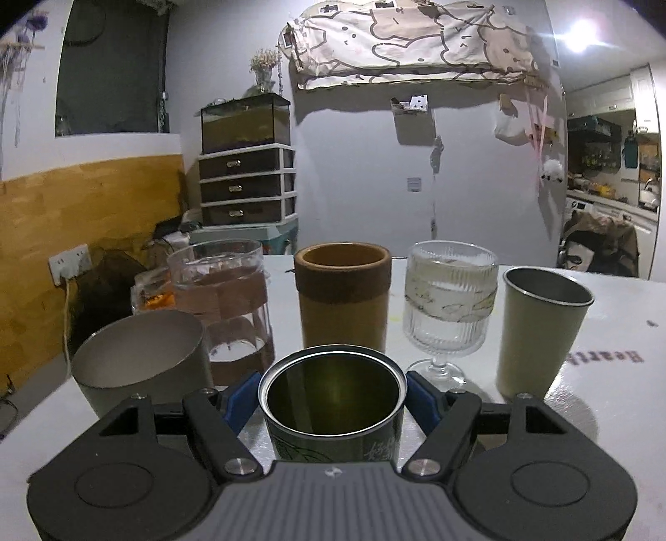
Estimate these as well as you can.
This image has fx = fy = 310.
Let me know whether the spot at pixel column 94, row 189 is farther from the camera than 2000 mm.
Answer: No
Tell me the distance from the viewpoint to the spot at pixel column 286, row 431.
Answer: 127 mm
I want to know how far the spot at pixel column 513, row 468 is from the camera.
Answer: 53 mm
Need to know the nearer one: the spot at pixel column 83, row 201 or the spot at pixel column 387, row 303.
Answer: The spot at pixel column 387, row 303
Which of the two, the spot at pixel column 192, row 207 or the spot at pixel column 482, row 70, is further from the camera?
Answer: The spot at pixel column 192, row 207
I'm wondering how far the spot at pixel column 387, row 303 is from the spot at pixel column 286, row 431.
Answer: 135 mm
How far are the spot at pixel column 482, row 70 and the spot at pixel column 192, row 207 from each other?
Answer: 1394 mm
